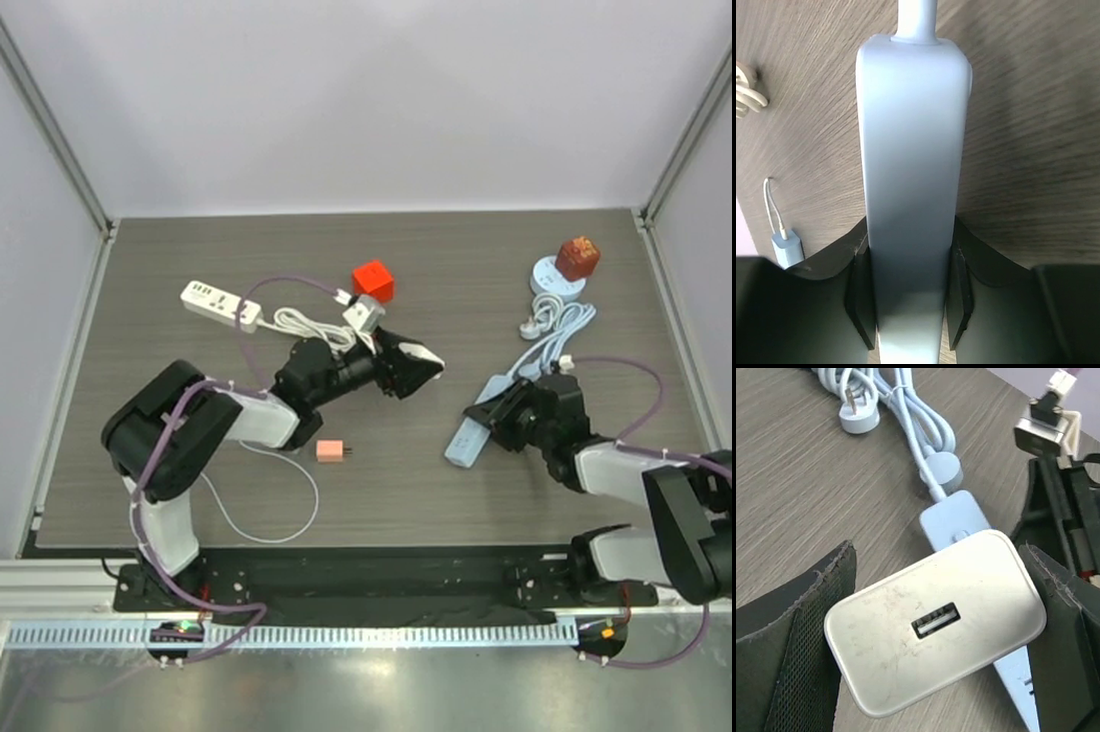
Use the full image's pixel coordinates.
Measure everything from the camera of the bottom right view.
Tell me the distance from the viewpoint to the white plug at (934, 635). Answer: ~9.9 cm
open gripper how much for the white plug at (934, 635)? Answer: ~2.9 cm
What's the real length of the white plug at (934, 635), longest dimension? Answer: ~5.1 cm
